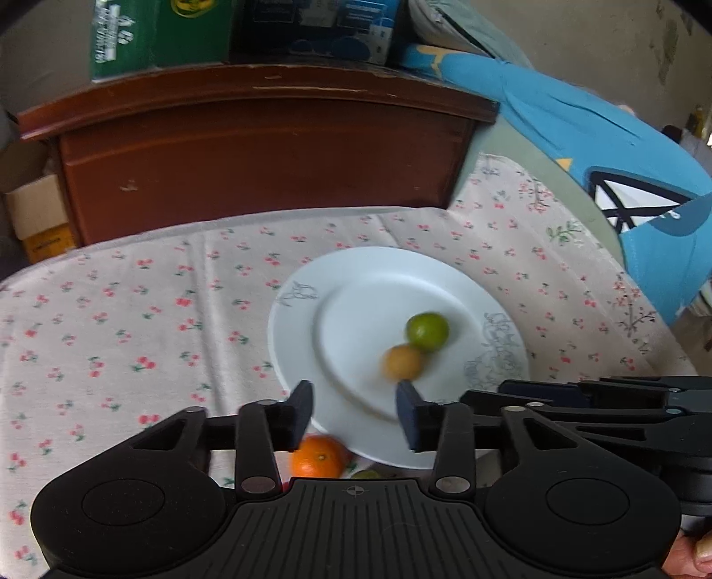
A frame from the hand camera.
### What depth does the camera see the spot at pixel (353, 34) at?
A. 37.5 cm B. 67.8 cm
A

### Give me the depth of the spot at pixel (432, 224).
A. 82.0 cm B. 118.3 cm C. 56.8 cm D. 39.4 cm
D

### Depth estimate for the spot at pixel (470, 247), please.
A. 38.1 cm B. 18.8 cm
A

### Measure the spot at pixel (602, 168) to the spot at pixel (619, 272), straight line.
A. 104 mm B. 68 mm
A

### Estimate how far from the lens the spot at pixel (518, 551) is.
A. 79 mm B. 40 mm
B

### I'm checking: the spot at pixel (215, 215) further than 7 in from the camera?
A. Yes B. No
A

